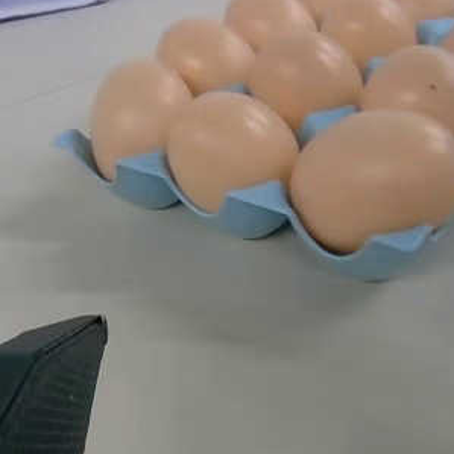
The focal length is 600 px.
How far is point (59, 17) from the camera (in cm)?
47.5
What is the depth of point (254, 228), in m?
0.211
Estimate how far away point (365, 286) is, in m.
0.200
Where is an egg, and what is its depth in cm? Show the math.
Location: (143, 94)
Endpoints: (102, 172), (162, 63)
Size in the image = √((162 − 102)² + (172 − 63)²) = 124 px
Physical size ≈ 4.6 cm
Depth = focal length × physical size / size in the image = 600 × 4.6 / 124 = 22.3 cm
